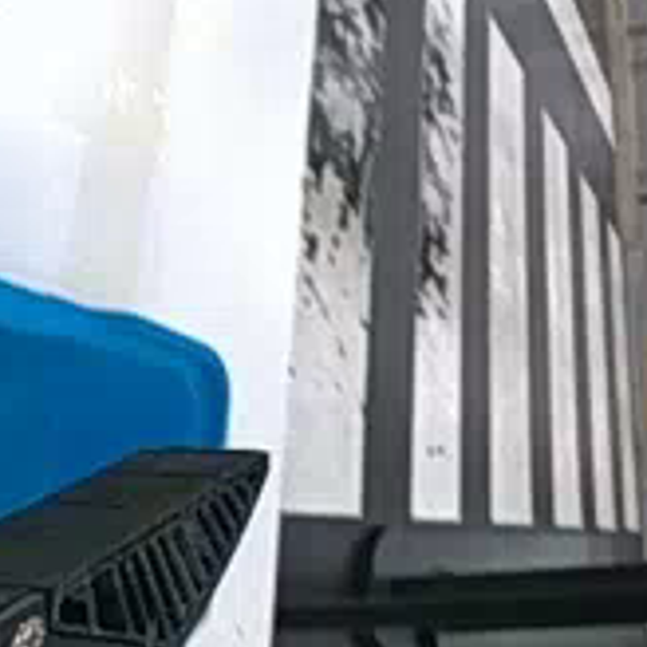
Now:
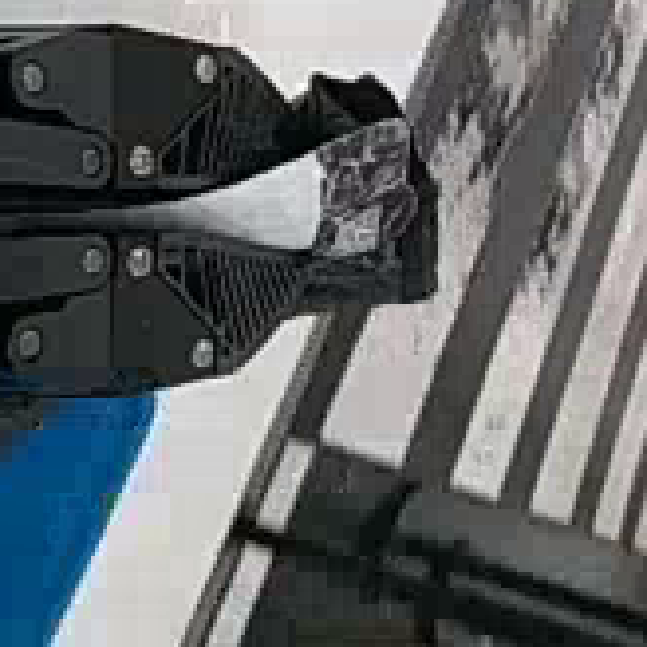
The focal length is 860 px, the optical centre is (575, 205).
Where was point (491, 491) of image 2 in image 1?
[451, 513]
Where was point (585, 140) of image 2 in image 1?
[436, 158]
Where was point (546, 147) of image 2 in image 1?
[403, 176]
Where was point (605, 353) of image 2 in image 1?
[515, 353]
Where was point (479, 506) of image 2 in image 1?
[445, 531]
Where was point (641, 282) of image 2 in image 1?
[527, 278]
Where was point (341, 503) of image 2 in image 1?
[317, 565]
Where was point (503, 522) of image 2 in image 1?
[471, 539]
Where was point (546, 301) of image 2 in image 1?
[447, 321]
